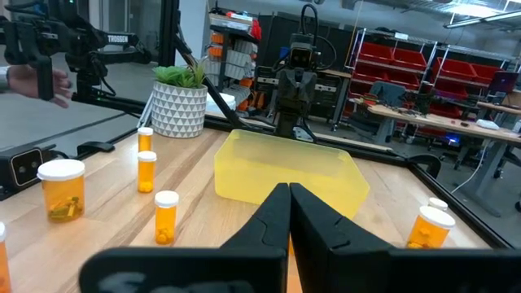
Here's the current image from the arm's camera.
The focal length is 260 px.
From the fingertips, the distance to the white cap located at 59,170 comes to 31.4 centimetres.
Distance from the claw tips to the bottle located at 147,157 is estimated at 33.1 centimetres.
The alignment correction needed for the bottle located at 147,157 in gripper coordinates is 17.9 centimetres left and 9.3 centimetres down.
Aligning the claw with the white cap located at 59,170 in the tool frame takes 24.7 centimetres left and 7.5 centimetres down.
